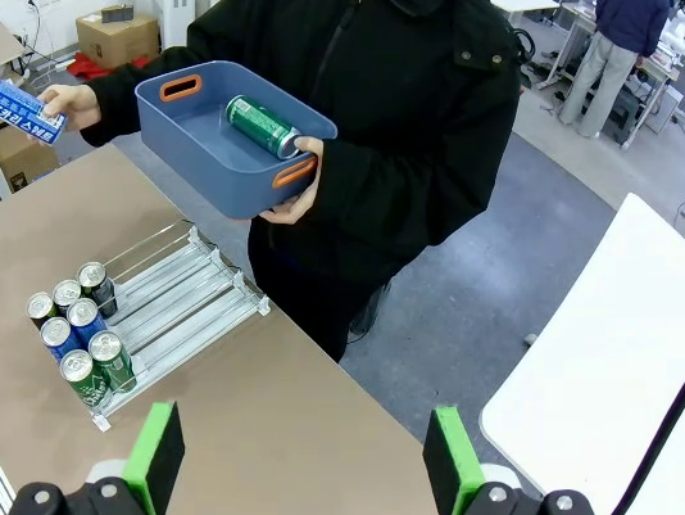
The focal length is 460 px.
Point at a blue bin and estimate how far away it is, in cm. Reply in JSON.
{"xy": [196, 148], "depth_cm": 58.4}
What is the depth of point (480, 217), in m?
2.363
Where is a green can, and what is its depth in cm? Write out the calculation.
Location: (262, 125)
Opposite edges: (254, 140), (272, 113)
Span in pixels = sqrt((272 - 254)^2 + (140 - 113)^2) = 32 px
Physical span: about 5.0 cm
Depth = focal length * physical span / span in pixels = 460 * 5.0 / 32 = 71.9 cm
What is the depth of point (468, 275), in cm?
212.2
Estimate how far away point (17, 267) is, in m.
0.871
